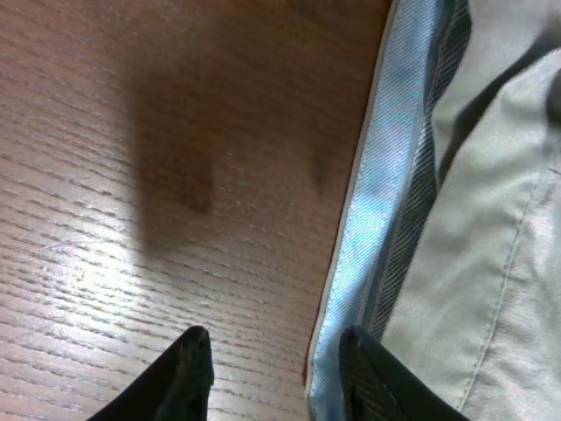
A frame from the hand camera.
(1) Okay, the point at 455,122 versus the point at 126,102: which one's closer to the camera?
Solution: point at 126,102
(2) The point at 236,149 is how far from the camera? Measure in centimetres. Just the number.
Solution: 12.1
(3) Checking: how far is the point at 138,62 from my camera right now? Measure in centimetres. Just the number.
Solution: 10.9
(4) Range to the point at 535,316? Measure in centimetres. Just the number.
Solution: 14.5
